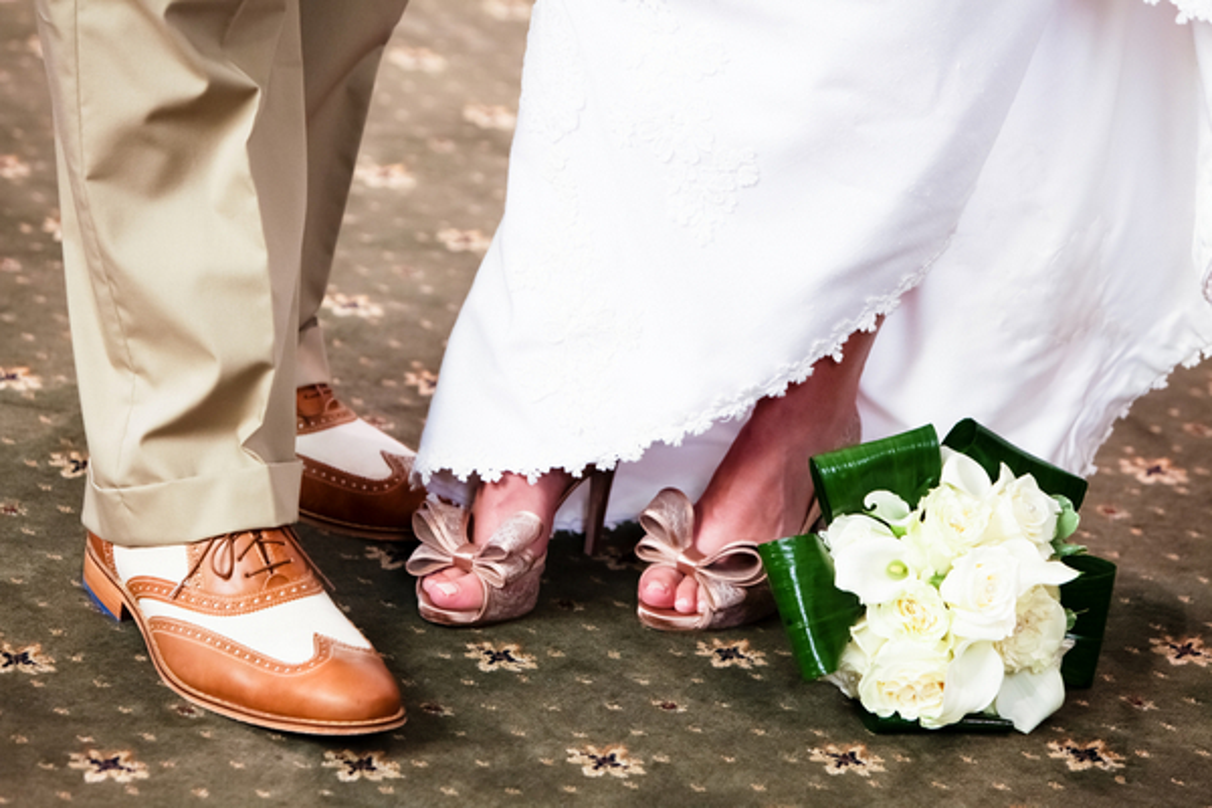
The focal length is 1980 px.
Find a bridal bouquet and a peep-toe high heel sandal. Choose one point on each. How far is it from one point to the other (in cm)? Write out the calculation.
Bridal bouquet: at (944, 582), depth ≈ 137.2 cm
Peep-toe high heel sandal: at (493, 556), depth ≈ 146.4 cm
Offset across the image ≈ 31.8 cm
Depth offset = 146.4 - 137.2 = 9.2 cm
Distance = √(offset across the image² + depth offset²) = √(31.8² + 9.2²) = 33.1 cm
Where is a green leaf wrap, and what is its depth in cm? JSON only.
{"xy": [1015, 459], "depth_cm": 146.9}
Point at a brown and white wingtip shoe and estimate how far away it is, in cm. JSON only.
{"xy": [247, 631], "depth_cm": 132.6}
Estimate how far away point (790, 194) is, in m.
1.466
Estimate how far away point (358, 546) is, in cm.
158.1
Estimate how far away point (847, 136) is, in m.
1.452
